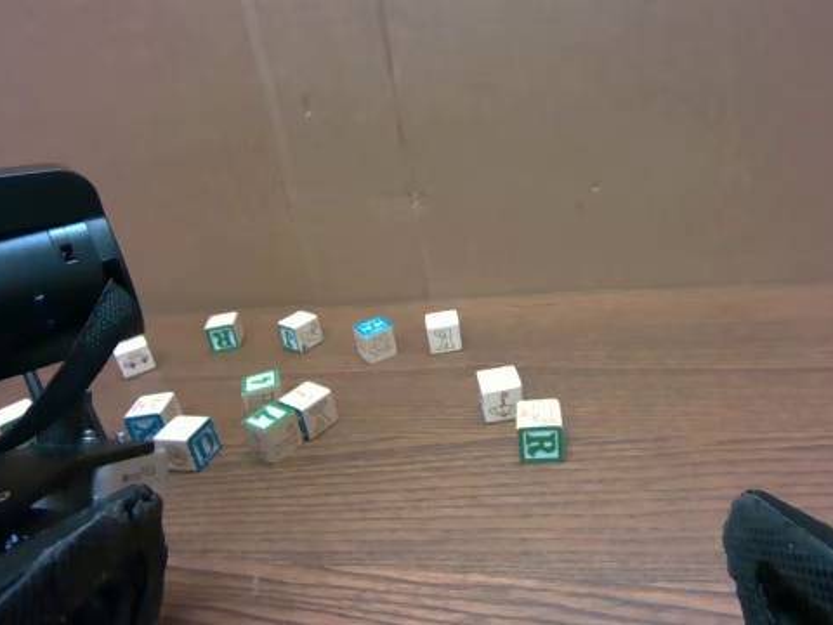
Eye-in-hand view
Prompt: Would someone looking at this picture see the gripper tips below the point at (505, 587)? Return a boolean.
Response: False.

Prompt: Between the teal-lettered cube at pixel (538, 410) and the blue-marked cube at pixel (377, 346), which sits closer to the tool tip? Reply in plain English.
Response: The teal-lettered cube.

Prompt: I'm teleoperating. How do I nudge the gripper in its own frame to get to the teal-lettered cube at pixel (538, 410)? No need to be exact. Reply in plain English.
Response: The TCP reaches the teal-lettered cube at pixel (538, 410) after a tool-frame translation of 5 cm right, 15 cm down and 25 cm forward.

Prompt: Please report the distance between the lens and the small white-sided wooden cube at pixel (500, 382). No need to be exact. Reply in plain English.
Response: Around 42 cm.

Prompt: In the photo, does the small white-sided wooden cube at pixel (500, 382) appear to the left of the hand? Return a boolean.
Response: False

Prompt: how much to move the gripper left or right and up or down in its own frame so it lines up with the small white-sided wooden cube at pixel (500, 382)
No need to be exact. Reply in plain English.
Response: Move the gripper 3 cm right and 15 cm down.

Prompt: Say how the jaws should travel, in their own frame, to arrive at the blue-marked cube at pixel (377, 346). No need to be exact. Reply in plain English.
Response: The fingertips will meet the blue-marked cube at pixel (377, 346) after a gripper-frame move of 8 cm left, 18 cm down and 40 cm forward.

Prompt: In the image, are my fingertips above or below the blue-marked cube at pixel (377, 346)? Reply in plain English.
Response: In the image, the fingertips are below the blue-marked cube at pixel (377, 346).

